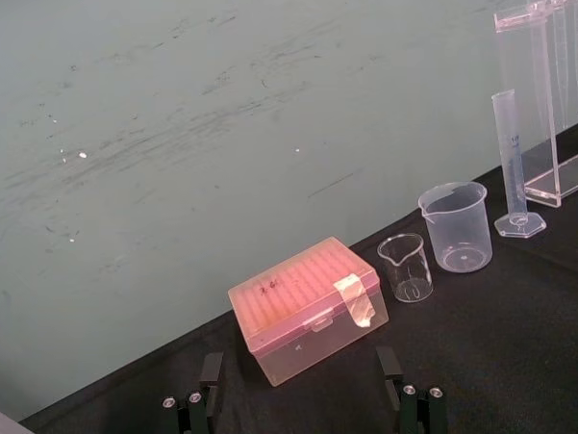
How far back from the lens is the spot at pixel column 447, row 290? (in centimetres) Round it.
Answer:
34cm
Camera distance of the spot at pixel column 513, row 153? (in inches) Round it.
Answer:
13in
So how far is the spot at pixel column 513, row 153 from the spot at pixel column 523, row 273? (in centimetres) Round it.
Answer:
10cm
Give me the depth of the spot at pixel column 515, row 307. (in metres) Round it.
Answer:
0.28m
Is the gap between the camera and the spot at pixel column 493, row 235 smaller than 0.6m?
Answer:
yep
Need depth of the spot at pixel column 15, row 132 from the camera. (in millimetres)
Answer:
543mm
